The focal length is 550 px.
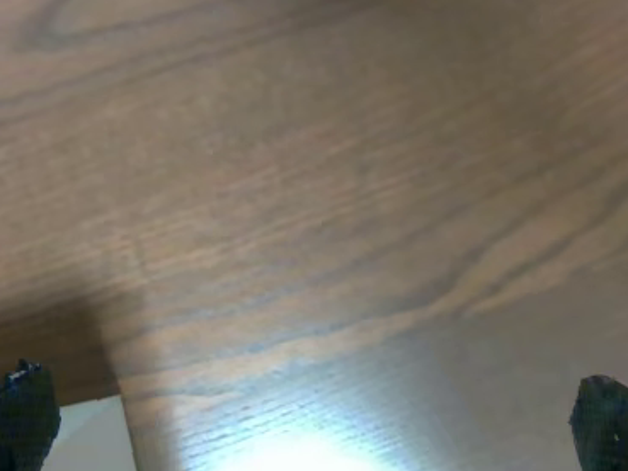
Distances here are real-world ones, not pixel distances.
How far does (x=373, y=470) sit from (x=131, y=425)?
14.6 cm

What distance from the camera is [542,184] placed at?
321 mm

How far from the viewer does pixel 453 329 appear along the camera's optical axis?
12.78 inches

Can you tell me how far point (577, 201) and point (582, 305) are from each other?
0.197ft

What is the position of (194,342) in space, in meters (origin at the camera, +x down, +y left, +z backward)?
(0.063, 0.071, -0.330)

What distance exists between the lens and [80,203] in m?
0.331

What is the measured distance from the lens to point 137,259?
0.330 m

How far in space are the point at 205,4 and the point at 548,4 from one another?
203 mm

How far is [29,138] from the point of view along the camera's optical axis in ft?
1.084

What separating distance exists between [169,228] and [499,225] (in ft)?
0.638

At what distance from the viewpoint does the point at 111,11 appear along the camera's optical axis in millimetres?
327

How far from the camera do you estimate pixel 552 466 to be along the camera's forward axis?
1.064 ft

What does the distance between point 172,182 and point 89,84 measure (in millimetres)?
79

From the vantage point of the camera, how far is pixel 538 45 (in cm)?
31.9

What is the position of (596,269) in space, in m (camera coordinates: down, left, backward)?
(0.020, -0.164, -0.321)

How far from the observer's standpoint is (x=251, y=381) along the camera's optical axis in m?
0.330

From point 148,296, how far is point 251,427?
0.323 feet

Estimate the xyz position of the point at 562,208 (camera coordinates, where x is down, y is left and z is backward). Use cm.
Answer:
(-1.6, -14.4, -32.0)
